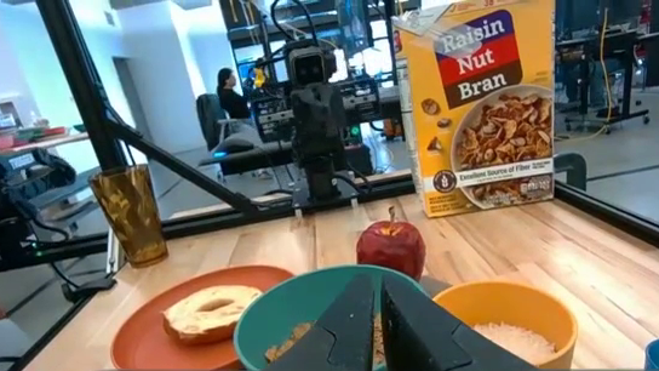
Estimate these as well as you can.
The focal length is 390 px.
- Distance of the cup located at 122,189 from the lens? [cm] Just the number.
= 60.6
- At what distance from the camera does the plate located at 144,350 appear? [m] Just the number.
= 0.393
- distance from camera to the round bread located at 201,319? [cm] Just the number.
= 40.9
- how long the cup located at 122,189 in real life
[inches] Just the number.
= 6.4
